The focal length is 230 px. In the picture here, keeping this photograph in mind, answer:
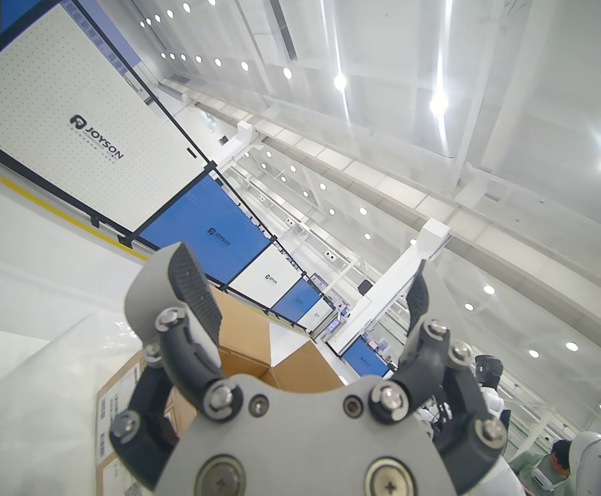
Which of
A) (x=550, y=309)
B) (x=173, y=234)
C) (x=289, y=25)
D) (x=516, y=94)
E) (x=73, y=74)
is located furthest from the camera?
(x=289, y=25)

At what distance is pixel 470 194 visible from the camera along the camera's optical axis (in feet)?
25.13

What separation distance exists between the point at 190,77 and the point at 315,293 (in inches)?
662.19

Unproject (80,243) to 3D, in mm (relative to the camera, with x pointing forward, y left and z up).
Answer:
(1582, 1697, 36)

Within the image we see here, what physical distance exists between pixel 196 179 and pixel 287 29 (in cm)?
1018.0

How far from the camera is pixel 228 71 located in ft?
39.47

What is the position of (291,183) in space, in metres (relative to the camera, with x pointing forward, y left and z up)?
(13.692, 0.968, 3.919)

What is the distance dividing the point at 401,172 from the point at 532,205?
445.2 cm

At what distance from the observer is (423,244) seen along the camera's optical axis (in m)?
8.13

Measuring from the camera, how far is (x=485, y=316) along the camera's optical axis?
9499mm

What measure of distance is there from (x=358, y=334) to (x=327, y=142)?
29.488ft

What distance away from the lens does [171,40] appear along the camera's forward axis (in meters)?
12.39

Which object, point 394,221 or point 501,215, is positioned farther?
point 394,221

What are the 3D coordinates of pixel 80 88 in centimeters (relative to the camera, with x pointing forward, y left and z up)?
(140.9, 158.6, 111.3)

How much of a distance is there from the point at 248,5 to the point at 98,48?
35.081ft

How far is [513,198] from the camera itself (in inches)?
276.46

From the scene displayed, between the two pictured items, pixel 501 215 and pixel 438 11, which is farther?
pixel 501 215

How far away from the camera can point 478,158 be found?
720.5 centimetres

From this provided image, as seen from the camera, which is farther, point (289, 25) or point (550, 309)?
point (289, 25)

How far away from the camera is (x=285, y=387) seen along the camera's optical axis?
1.687 ft

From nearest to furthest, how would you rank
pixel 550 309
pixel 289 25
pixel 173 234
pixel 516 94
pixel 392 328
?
pixel 173 234 → pixel 516 94 → pixel 550 309 → pixel 289 25 → pixel 392 328

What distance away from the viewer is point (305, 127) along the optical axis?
11.47 m

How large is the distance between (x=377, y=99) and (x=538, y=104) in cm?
498.9
